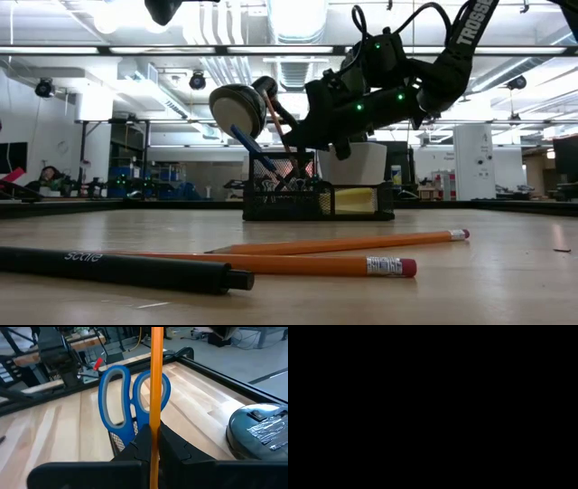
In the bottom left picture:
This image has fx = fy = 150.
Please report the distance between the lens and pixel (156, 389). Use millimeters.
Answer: The depth is 96 mm.
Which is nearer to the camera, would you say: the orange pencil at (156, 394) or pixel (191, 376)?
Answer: The orange pencil at (156, 394) is the nearer one.
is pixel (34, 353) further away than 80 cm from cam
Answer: yes
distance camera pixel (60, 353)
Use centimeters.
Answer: Somewhere near 39.5 cm.
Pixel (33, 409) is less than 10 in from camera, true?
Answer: no
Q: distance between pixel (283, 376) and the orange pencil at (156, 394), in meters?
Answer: Around 2.409 m.
